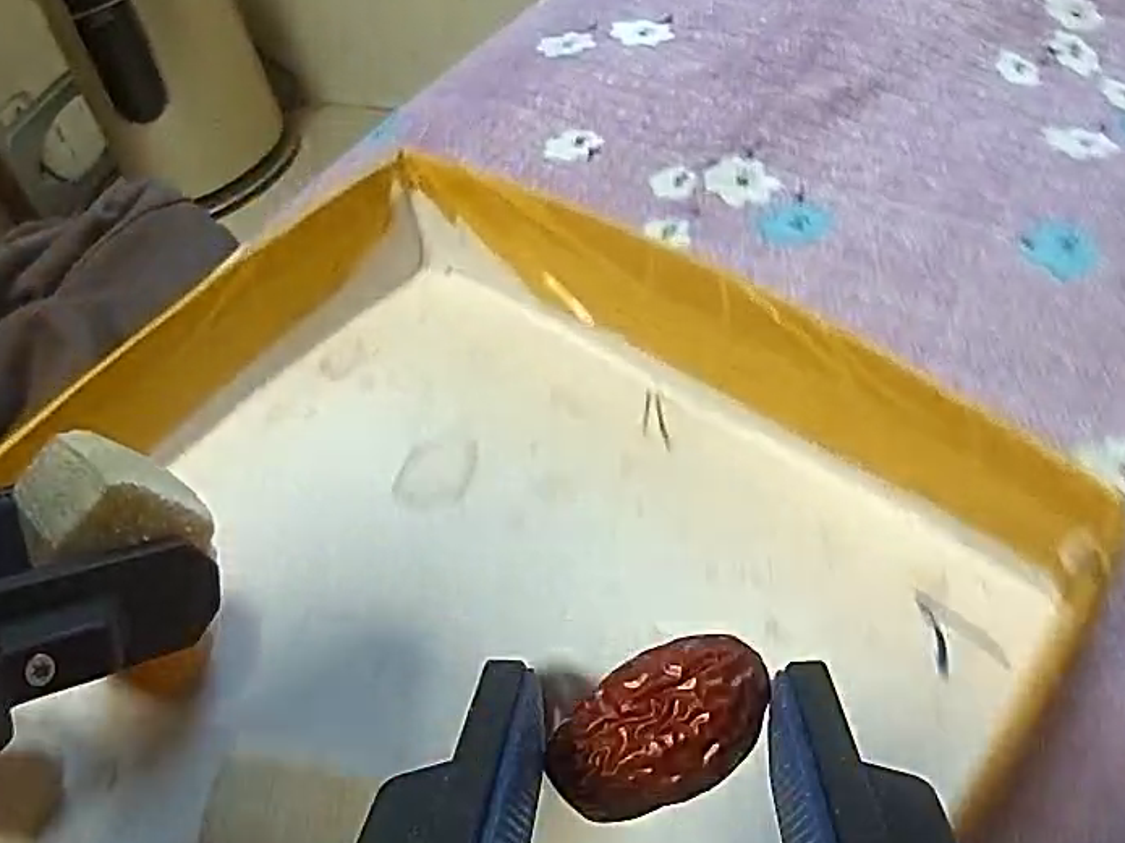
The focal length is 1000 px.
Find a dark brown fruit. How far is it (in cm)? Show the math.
Location: (672, 722)
Edge pixels: (628, 662), (694, 795)
Size in pixels = √((694 − 628)² + (795 − 662)²) = 148 px
True size ≈ 1.8 cm
Distance from the camera = focal length × true size / size in pixels = 1000 × 1.8 / 148 = 12.2 cm
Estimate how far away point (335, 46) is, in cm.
183.7
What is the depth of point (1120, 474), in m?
0.227
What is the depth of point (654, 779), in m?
0.113
